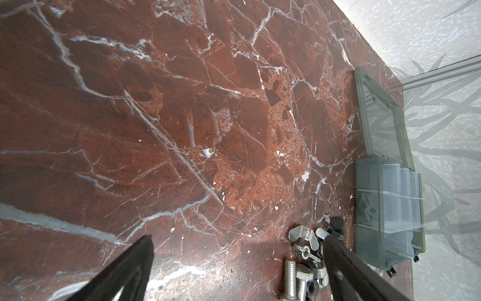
[request] How do I reposition the tool tip sideways and up or down so it's aimed at the silver screw @ 289,265?
[reply] right 6.7 cm; down 14.4 cm
[request] tcp to the silver screw @ 289,265 along the approach axis, how far
[reply] ~7.4 cm
